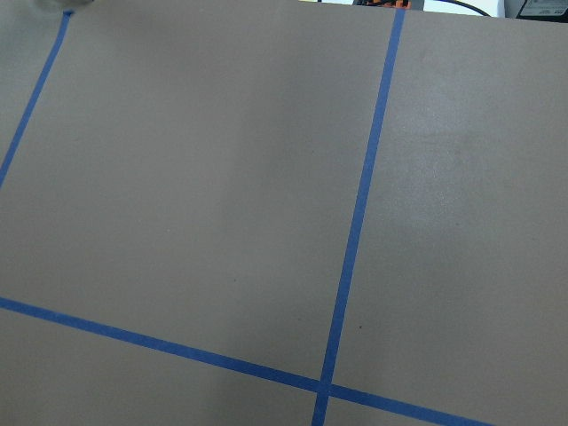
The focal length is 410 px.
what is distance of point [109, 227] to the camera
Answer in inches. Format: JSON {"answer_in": 16.7}
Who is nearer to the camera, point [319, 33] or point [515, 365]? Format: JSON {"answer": "point [515, 365]"}
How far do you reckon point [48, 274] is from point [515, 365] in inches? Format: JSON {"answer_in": 17.6}
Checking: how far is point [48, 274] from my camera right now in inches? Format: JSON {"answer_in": 16.5}
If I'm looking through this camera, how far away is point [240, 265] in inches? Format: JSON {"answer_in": 15.6}
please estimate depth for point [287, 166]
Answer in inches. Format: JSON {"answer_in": 16.5}
